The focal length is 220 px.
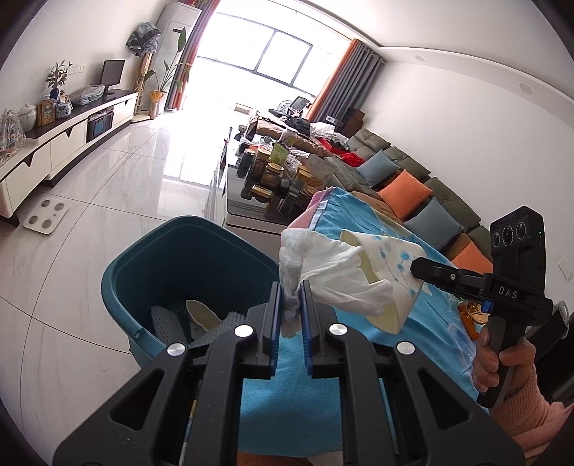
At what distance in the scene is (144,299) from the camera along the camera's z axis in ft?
0.845

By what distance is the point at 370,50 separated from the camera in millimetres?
2532

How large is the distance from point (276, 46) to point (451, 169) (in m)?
4.029

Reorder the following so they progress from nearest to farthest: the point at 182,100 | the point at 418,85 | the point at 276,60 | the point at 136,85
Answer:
the point at 136,85, the point at 418,85, the point at 182,100, the point at 276,60

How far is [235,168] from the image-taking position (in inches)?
44.78

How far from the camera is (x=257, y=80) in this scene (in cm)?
377.0

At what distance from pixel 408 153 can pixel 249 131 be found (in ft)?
6.215

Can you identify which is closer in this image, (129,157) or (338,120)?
(129,157)

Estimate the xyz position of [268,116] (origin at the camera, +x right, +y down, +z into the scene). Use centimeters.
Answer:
(-29.2, -158.0, 277.6)

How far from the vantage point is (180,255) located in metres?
0.297

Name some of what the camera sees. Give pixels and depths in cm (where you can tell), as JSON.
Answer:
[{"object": "teal bin", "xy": [150, 265], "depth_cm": 24.7}, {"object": "white tiled floor", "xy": [93, 200]}, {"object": "pale curved scrap", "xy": [201, 314], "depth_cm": 30.8}, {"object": "crumpled white tissue", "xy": [324, 267], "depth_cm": 13.3}, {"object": "pink sleeve", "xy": [530, 412]}]

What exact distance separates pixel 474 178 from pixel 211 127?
10.622ft

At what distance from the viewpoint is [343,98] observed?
3.065 m

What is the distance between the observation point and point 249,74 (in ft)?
11.936

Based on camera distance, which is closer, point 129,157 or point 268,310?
point 268,310

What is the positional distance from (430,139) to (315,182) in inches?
72.26

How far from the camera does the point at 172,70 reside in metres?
2.059

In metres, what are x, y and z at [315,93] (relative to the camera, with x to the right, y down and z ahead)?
(0.565, -3.010, 4.176)
